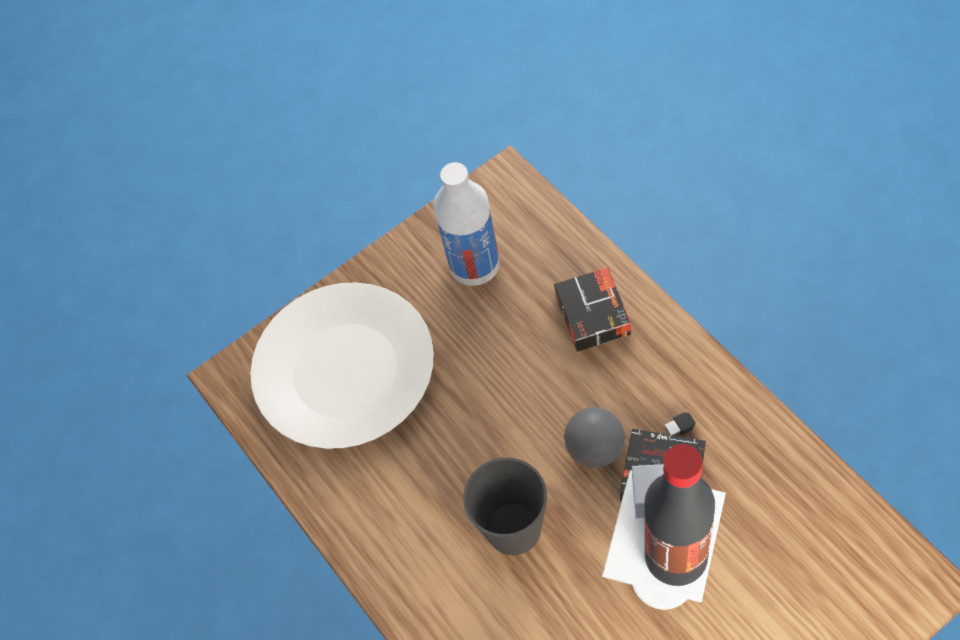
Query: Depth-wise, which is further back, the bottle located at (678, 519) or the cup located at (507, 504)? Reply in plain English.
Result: That's the cup.
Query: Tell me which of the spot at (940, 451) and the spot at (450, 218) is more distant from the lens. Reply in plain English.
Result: The spot at (940, 451), I'd say.
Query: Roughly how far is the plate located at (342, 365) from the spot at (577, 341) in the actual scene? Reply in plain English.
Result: Straight line: 0.28 m.
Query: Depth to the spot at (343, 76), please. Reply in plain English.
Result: It's roughly 2.68 m from the lens.
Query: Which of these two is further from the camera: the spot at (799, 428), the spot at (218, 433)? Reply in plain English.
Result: Probably the spot at (218, 433).
